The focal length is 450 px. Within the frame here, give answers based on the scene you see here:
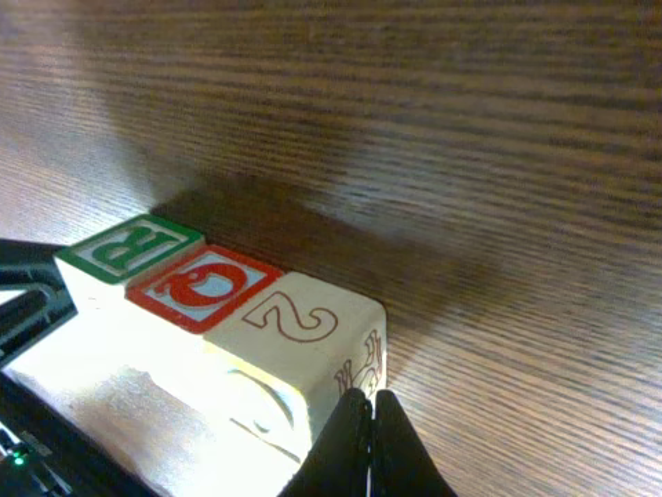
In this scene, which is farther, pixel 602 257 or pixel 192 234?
pixel 192 234

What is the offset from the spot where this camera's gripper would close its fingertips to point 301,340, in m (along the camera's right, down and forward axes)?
(-0.014, -0.015, 0.000)

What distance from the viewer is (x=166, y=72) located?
11.4cm

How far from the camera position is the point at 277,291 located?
0.362ft

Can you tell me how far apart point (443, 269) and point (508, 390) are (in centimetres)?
3.0

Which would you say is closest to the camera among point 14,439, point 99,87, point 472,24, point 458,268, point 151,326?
point 472,24

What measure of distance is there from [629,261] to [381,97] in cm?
5.0

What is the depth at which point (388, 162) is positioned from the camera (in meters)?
0.086

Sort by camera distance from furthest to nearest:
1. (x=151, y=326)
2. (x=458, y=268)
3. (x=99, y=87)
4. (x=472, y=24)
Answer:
(x=99, y=87)
(x=151, y=326)
(x=458, y=268)
(x=472, y=24)

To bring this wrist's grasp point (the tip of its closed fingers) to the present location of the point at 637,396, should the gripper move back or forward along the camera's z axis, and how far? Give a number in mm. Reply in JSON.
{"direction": "back", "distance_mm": 18}

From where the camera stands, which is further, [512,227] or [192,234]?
[192,234]

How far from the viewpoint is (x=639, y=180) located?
0.062 meters

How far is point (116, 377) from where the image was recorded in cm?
25.2

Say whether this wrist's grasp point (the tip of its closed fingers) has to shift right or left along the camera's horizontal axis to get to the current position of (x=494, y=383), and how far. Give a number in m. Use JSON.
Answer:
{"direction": "right", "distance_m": 0.028}

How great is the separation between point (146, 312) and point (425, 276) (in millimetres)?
65

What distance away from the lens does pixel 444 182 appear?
0.081 m

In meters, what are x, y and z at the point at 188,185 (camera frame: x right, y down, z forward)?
(-0.040, -0.018, 0.129)

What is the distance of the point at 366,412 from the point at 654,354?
0.169 feet

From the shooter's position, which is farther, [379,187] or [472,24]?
[379,187]

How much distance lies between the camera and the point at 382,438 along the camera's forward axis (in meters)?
0.070

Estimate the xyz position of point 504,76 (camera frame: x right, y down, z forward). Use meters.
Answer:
(0.027, -0.027, 0.067)

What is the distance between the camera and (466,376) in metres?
0.099

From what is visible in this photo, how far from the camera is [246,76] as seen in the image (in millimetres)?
98

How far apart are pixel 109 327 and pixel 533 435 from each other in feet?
0.366

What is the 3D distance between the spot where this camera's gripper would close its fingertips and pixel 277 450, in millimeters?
24

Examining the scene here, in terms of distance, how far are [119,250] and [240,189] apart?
41 mm

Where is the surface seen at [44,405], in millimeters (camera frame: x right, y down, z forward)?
(-248, 136, 408)
